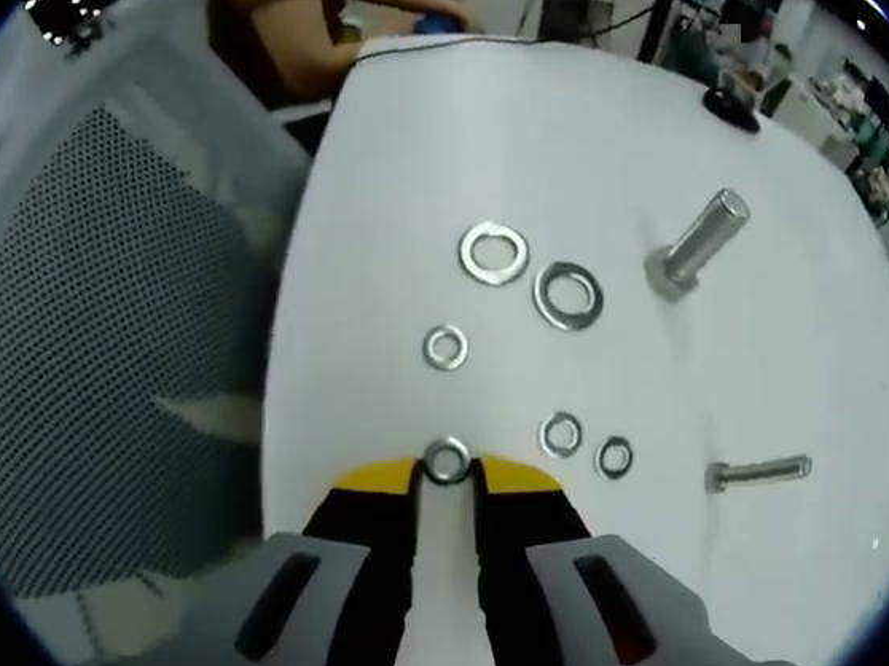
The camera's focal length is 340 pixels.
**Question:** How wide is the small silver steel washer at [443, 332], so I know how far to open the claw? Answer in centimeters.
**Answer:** 1.8 cm.

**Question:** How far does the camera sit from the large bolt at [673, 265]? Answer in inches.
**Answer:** 5.5 in.

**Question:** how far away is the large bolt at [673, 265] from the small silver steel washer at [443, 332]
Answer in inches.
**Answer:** 4.8 in.

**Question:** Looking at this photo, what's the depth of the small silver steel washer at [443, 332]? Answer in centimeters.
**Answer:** 14.7 cm.

